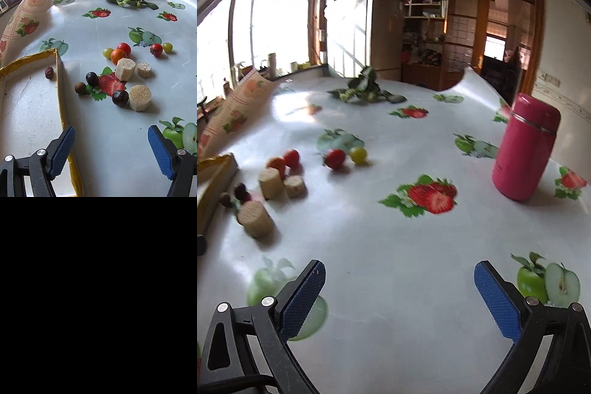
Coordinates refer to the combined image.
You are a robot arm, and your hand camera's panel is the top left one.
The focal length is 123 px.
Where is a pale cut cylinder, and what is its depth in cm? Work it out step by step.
Pixel: (140, 98)
Opposite edges: (140, 84), (140, 111)
Span in pixels = 111 − 84 = 27 px
Physical span ≈ 4.3 cm
Distance = focal length × physical span / span in pixels = 123 × 4.3 / 27 = 19.6 cm
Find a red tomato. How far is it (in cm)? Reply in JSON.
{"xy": [123, 48], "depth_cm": 25.6}
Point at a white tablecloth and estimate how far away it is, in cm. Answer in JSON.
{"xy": [117, 143], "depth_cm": 17.8}
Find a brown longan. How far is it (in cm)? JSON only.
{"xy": [80, 88], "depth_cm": 21.6}
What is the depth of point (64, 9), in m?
0.349
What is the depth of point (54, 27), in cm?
32.0
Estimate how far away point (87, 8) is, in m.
0.349
